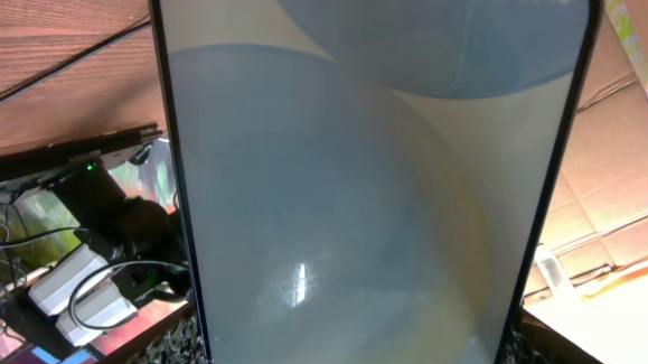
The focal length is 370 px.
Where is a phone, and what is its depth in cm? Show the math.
Location: (372, 104)
Edge pixels: (179, 192), (550, 192)
Apparent span = 550 - 179 = 371 px
Actual span ≈ 7.4 cm
Depth = focal length * actual span / apparent span = 370 * 7.4 / 371 = 7.4 cm
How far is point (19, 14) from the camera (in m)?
0.236
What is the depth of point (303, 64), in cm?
6.5
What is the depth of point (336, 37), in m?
0.063
